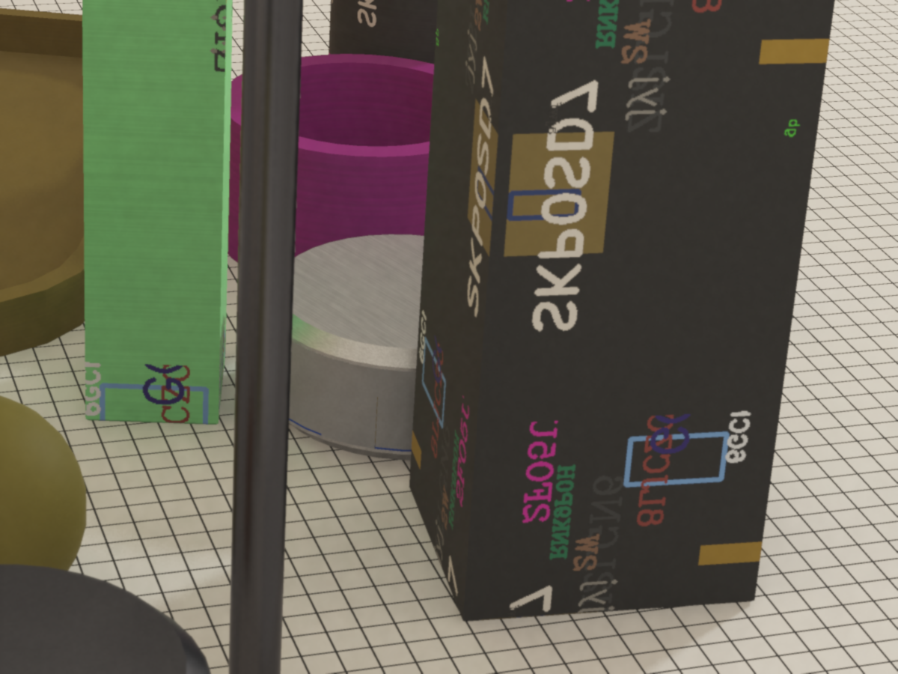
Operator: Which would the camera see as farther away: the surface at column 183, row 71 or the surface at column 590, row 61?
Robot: The surface at column 183, row 71.
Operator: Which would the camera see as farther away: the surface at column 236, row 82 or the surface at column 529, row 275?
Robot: The surface at column 236, row 82.
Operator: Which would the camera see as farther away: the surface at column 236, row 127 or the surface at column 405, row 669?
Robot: The surface at column 236, row 127.
